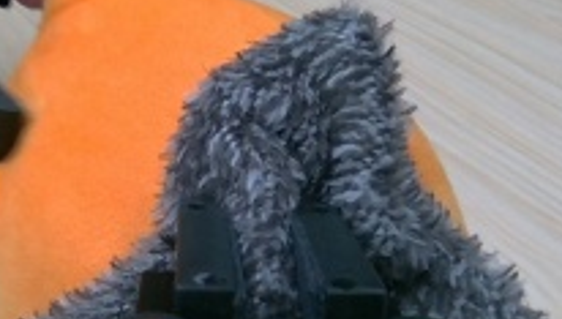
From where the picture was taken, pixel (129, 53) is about 14.4 cm away.
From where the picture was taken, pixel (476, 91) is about 30.5 cm away.
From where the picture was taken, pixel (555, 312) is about 21.1 cm away.
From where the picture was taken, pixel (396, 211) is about 9.5 cm away.
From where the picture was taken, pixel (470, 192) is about 25.2 cm away.
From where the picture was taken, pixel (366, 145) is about 9.4 cm away.
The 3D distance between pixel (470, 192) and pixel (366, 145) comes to 17.0 cm.
